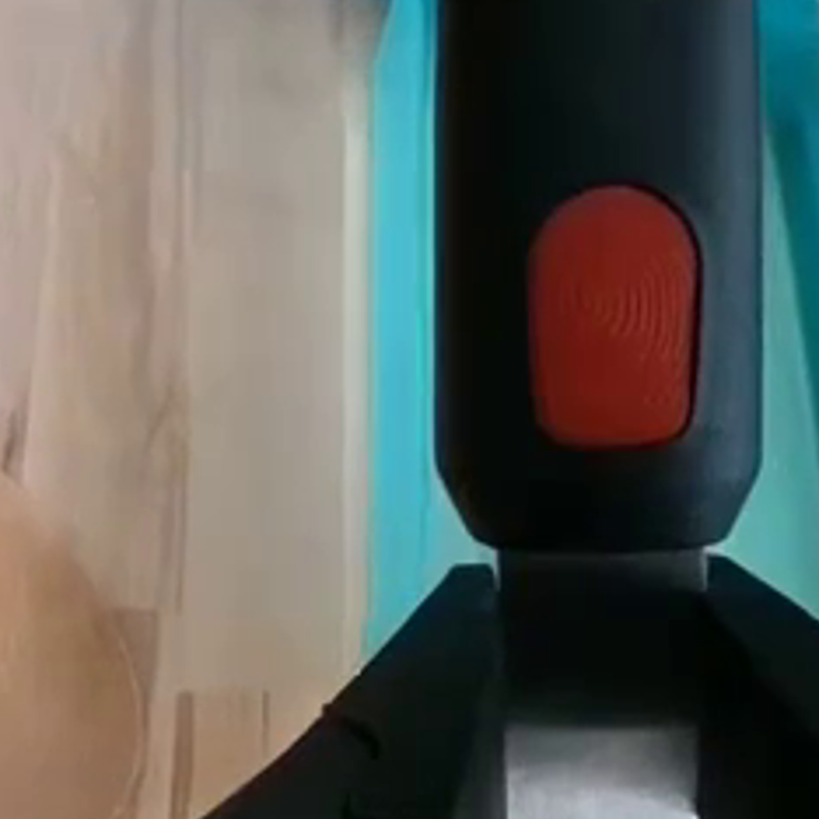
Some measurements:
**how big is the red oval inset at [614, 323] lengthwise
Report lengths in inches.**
Roughly 0.8 inches

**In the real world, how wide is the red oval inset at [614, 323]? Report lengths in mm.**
Roughly 13 millimetres

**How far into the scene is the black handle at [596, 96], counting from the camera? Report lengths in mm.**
Roughly 86 millimetres

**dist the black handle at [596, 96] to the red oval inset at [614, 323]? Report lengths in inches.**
Roughly 0.7 inches

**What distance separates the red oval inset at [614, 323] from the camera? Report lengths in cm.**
Roughly 8.7 centimetres

